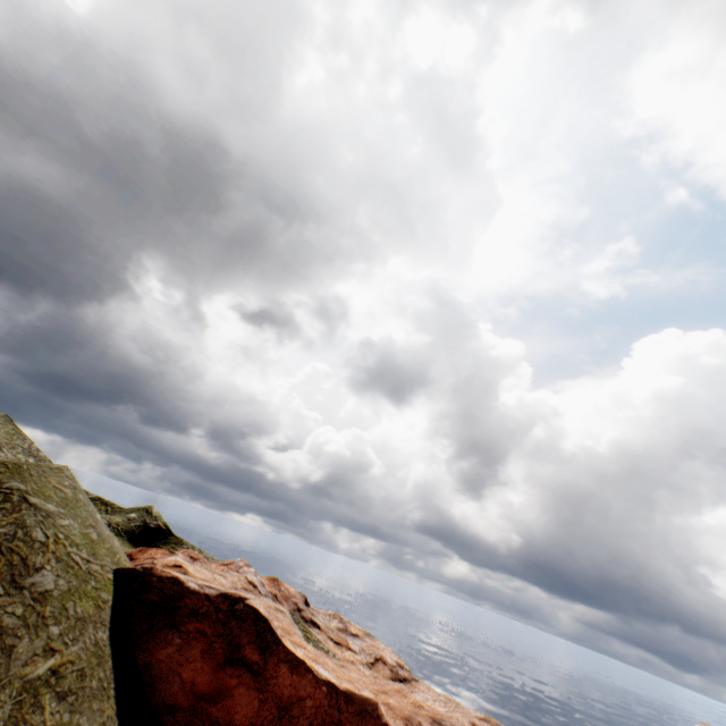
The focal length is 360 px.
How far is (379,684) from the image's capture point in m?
34.3

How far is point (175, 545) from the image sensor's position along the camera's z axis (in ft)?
141

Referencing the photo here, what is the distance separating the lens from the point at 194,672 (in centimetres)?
2253

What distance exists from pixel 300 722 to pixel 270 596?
1582 cm

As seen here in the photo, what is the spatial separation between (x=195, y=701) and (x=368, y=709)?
39.4 feet

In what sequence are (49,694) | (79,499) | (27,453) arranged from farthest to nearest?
(27,453), (79,499), (49,694)

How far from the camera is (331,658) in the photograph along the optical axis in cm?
3666

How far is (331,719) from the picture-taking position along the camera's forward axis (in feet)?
79.3

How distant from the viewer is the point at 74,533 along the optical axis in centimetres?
2430

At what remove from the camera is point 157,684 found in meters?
21.8

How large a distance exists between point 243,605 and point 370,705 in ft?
38.9

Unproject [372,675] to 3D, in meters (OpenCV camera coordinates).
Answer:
(1.05, 34.09, 39.59)

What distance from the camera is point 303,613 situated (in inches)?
1615

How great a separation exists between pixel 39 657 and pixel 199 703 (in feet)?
31.4

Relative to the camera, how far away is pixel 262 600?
34.9 metres

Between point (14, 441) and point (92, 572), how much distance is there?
1577 inches

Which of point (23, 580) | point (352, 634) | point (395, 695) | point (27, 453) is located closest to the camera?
point (23, 580)

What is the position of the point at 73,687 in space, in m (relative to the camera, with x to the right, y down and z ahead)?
(-14.43, 16.19, 18.08)

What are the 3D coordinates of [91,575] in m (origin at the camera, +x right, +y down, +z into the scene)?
(-17.42, 13.64, 23.28)

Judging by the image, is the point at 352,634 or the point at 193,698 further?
the point at 352,634

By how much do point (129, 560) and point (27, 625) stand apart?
11.6m

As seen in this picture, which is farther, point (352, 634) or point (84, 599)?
point (352, 634)
